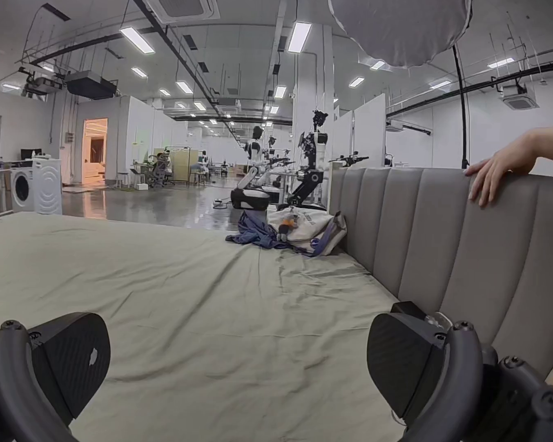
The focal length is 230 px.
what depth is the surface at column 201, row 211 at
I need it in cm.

395.6 cm from the camera.

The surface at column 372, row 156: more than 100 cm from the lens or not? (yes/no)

yes

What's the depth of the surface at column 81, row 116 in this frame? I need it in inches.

The surface at column 81, row 116 sits about 210.5 in away.

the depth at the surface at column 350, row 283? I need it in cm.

67.1 cm or so.

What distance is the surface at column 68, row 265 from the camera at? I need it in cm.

About 50.0 cm.

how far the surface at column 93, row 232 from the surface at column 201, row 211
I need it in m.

Approximately 3.196 m.

